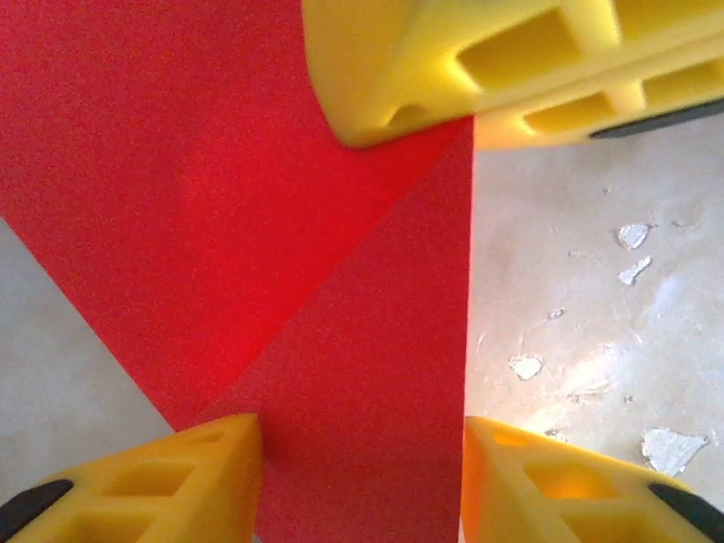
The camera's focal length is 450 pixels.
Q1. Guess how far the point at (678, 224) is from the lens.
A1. ~4.8 in

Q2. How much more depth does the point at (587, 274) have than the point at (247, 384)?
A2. ~1.0 in

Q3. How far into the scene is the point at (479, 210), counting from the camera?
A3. ~4.8 in

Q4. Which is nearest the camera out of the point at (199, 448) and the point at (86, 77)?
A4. the point at (199, 448)

